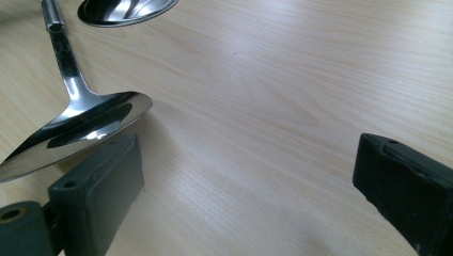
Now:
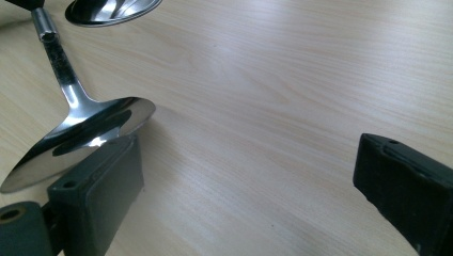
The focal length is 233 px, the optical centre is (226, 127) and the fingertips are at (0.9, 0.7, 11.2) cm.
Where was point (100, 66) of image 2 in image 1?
[111, 71]
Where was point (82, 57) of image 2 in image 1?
[93, 60]
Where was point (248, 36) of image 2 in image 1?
[267, 42]
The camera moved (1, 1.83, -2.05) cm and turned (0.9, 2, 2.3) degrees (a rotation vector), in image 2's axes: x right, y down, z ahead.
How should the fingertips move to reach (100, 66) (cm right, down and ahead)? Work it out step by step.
Same point in image 1: (111, 71)
Lens distortion: small
With the camera's turn undone = (111, 71) rotated by (-0.9, -2, -2.3) degrees = (99, 79)
Disparity in y = 79 - 66 = 13 px
Pixels from centre = 79 - 127 = -48 px
Depth = (focal length * move down - pixels from centre * move ahead) / disparity = (233 * 1.83 - (-48) * (-2.05)) / 13 = (426.39 - 98.4) / 13 = 327.99 / 13 = 25.2 cm
Right of the camera = (x - centre x) * depth / focal length = (100 - 226) * 25.2 / 233 = -13.6 cm
Down from the camera = (y - centre y) * depth / focal length = (66 - 127) * 25.2 / 233 = -6.6 cm
From the fingertips = (right, down, depth) - fingertips = (-13.6, -6.6, 25.2) - (0.9, 0.7, 11.2) = (-14.5, -7.3, 14.0) cm
If I closed now, would that point be between the fingertips? no
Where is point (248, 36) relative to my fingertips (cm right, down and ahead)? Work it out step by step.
Same point in image 1: (267, 42)
Lens distortion: small
With the camera's turn undone = (267, 42) rotated by (-0.9, -2, -2.3) degrees = (255, 45)
Disparity in y = 45 - 36 = 9 px, too small to triangulate
Depth by eye ≈ 26.4 cm
Right of the camera = (x - centre x) * depth / focal length = (248 - 226) * 26.4 / 233 = 2.5 cm
Down from the camera = (y - centre y) * depth / focal length = (36 - 127) * 26.4 / 233 = -10.3 cm
From the fingertips = (right, down, depth) - fingertips = (2.5, -10.3, 26.4) - (0.9, 0.7, 11.2) = (1.6, -11.0, 15.2) cm
If I closed now, would that point be between the fingertips? no
